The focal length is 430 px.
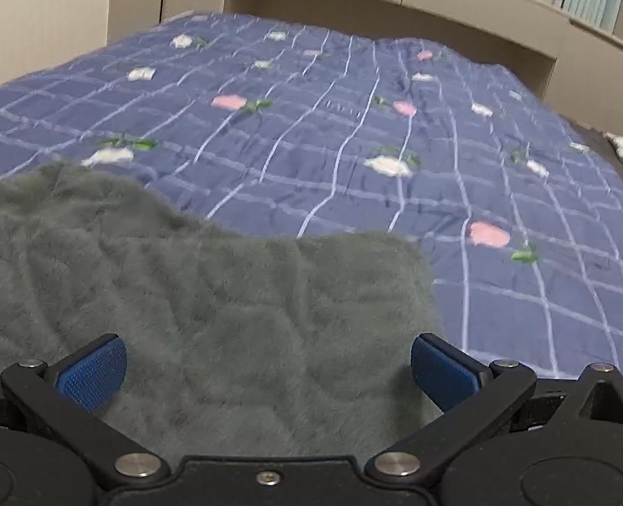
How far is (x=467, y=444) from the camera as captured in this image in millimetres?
65

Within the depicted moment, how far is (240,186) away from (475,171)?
0.28m

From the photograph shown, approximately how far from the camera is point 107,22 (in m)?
1.59

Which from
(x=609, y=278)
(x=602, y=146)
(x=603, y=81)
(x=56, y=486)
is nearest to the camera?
(x=56, y=486)

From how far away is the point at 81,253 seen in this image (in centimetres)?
19.3

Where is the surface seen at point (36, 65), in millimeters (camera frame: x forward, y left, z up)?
(1278, 988, 677)

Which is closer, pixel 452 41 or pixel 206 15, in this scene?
pixel 206 15

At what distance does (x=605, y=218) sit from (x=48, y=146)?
0.63 metres

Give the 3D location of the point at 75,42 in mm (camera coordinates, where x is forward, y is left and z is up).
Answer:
(1444, 933, 840)

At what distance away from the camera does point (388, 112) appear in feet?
2.06

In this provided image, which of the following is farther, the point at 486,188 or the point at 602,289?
the point at 486,188

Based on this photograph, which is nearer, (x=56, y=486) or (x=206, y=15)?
(x=56, y=486)

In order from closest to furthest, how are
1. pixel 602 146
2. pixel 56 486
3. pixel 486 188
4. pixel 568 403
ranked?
pixel 56 486 < pixel 568 403 < pixel 486 188 < pixel 602 146

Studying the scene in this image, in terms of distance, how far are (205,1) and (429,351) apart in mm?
1785

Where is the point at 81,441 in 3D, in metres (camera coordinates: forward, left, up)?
(0.059, 0.036, -0.031)

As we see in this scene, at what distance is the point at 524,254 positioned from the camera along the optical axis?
0.36 meters

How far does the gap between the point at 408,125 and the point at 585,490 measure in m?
0.59

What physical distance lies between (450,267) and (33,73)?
61.4 cm

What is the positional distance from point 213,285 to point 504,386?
14.7 centimetres

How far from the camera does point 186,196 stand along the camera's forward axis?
335 mm

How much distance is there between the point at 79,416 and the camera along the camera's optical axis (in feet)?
0.21

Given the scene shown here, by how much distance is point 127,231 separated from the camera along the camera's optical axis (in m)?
0.24

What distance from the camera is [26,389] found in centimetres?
7.0
